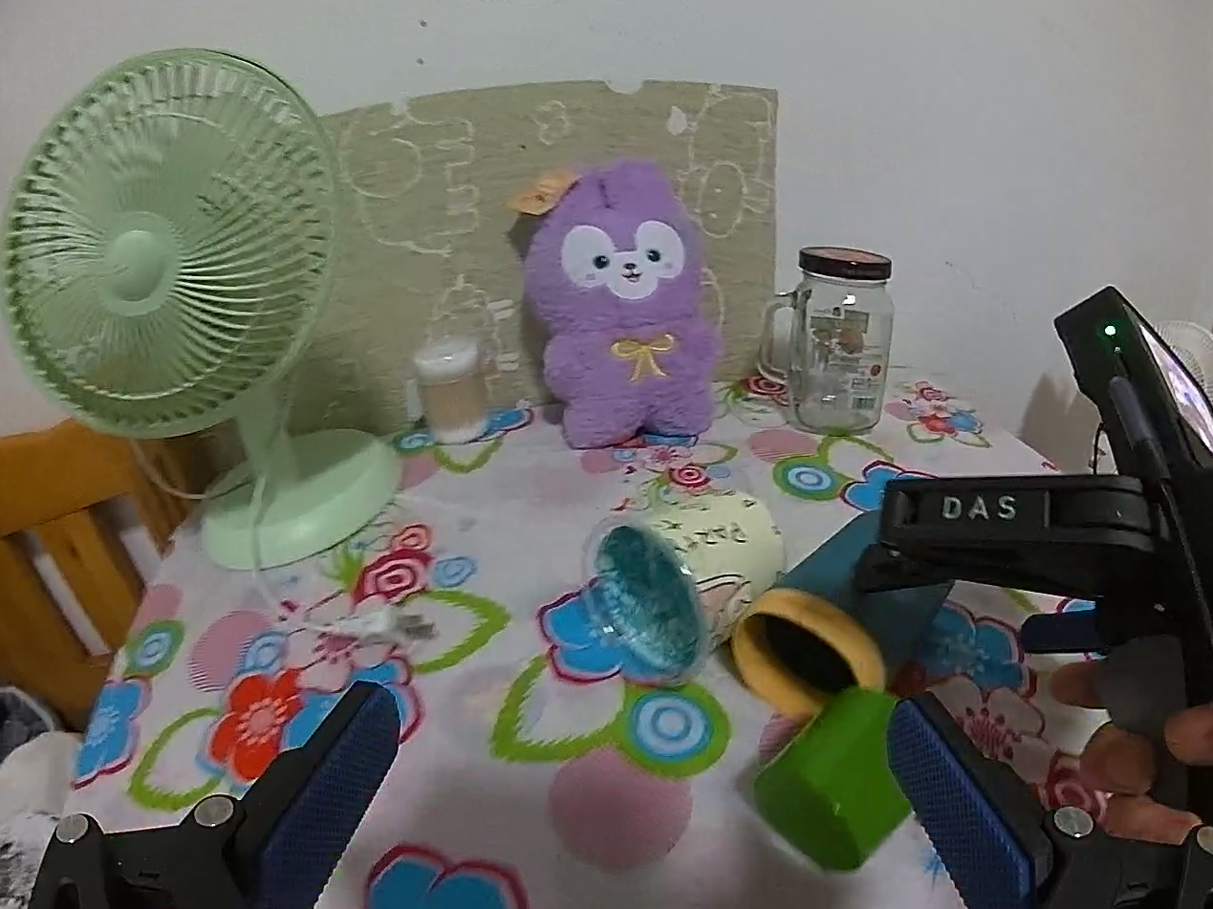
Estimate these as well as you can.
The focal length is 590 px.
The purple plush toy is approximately 12 centimeters in width.
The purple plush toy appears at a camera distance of 39 centimeters.
